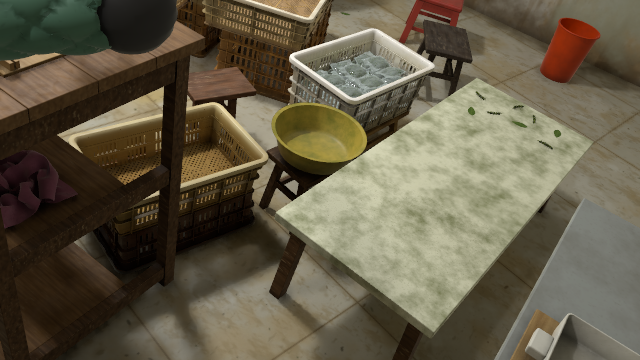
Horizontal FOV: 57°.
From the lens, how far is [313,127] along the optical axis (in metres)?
2.084

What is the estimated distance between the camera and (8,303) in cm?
123.7

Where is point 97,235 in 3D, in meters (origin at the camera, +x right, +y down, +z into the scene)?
(-0.703, 0.175, 1.872)

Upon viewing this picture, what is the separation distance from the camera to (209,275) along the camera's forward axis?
6.080 feet

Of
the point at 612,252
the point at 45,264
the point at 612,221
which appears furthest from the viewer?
the point at 45,264

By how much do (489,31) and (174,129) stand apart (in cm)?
283.1

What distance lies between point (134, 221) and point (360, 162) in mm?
697

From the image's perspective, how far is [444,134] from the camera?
6.787 ft

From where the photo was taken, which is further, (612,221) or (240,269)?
(240,269)

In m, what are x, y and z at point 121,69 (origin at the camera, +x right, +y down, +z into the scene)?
(-0.386, -0.215, 1.154)

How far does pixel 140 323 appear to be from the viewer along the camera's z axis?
5.503ft

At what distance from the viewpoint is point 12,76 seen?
3.501 ft

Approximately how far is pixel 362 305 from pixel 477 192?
51.0cm

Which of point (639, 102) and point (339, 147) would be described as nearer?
point (339, 147)

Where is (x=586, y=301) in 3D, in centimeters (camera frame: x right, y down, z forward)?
(40.5, 18.5, 90.1)

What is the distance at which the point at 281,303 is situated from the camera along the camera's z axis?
1.830 m

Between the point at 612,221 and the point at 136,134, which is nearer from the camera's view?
the point at 612,221

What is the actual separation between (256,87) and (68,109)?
1599 mm

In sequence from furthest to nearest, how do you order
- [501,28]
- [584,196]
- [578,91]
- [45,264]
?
[501,28], [578,91], [584,196], [45,264]

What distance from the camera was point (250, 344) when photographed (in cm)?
170.1

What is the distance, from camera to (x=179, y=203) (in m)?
1.759

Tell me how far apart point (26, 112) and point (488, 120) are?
1642mm

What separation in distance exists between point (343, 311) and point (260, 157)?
1.806ft
